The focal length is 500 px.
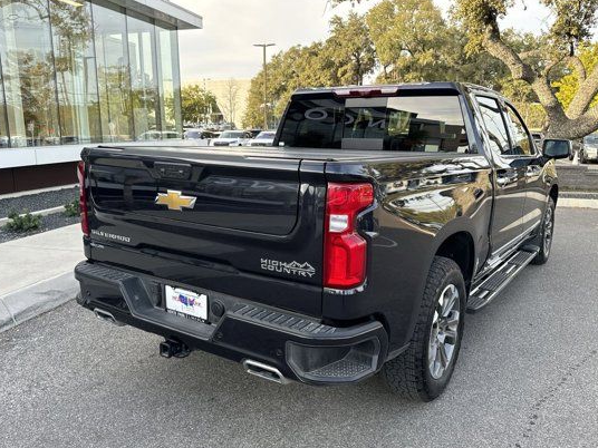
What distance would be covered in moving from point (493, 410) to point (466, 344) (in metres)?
0.97

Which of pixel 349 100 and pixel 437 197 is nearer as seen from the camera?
pixel 437 197

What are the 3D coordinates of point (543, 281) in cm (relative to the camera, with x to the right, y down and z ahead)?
(270, 63, 559)

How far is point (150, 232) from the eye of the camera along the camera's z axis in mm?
2899

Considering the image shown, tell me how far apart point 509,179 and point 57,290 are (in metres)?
4.36

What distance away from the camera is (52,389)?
323cm

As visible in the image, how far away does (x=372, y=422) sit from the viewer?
2.90 metres

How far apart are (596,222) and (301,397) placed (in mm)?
7912

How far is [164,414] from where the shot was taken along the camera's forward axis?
2.95 m

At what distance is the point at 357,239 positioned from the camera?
2275mm

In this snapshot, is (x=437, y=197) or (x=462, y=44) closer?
(x=437, y=197)

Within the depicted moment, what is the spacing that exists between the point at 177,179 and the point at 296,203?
78 centimetres

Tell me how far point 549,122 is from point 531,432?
46.8 feet

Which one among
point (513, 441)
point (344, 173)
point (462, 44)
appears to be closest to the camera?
point (344, 173)

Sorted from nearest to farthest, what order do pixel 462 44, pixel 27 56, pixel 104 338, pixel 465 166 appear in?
pixel 465 166, pixel 104 338, pixel 27 56, pixel 462 44

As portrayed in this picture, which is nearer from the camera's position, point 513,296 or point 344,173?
point 344,173

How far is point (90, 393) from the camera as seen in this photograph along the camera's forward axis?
125 inches

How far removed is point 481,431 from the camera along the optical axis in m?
2.81

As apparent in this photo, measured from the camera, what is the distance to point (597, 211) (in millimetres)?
10207

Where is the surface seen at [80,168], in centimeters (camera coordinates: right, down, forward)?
(-147, -37, 333)

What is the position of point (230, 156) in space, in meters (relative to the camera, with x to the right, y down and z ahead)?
(-0.36, -0.35, 2.61)

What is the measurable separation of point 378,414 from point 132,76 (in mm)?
16403

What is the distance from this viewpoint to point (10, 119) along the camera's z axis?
39.2 feet
